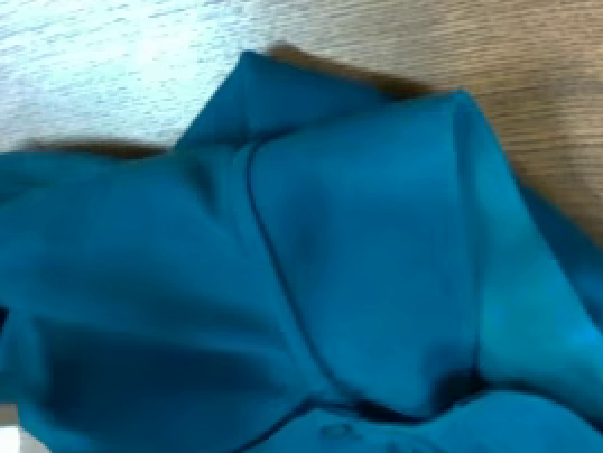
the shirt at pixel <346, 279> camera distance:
27.9 centimetres.
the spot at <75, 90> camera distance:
33.4 centimetres.
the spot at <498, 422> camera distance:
26.7 centimetres.
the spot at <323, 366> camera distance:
29.3 centimetres.
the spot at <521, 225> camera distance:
24.6 centimetres.
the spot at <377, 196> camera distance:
26.4 centimetres.
